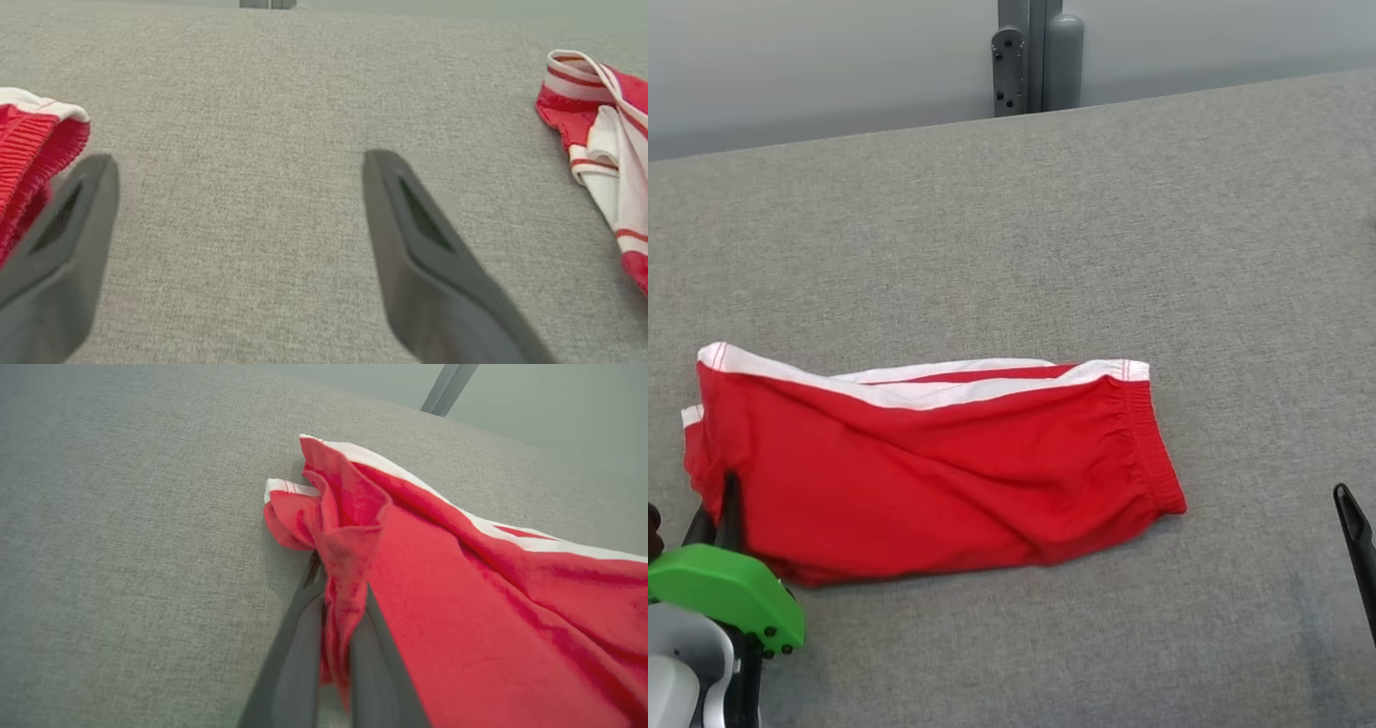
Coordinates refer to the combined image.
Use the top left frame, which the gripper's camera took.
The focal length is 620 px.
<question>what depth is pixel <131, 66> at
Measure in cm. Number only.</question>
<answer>36.7</answer>
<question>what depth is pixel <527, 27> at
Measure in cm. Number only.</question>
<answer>47.7</answer>
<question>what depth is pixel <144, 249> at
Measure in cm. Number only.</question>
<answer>25.3</answer>
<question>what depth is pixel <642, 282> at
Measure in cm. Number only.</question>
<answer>25.0</answer>
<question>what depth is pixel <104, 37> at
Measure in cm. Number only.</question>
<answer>40.2</answer>
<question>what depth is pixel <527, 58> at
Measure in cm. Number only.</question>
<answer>42.1</answer>
